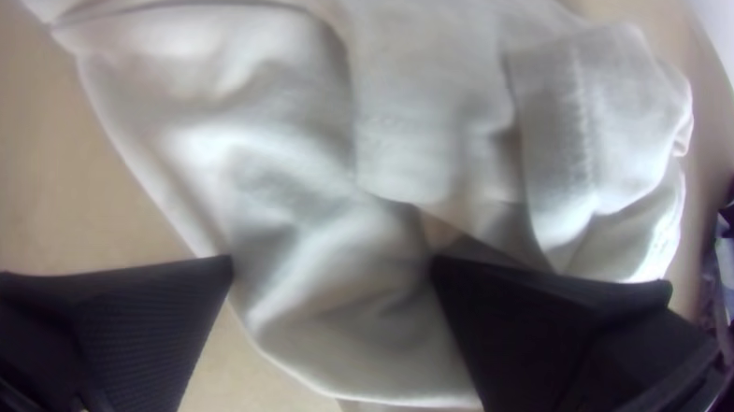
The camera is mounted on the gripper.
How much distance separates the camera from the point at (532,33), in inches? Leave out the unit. 3.5
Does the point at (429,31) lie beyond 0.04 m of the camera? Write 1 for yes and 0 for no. 1
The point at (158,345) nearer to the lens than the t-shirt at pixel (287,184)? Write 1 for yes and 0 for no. 1
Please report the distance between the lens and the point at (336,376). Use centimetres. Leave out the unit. 10.7
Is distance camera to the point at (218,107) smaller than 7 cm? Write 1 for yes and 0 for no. 0
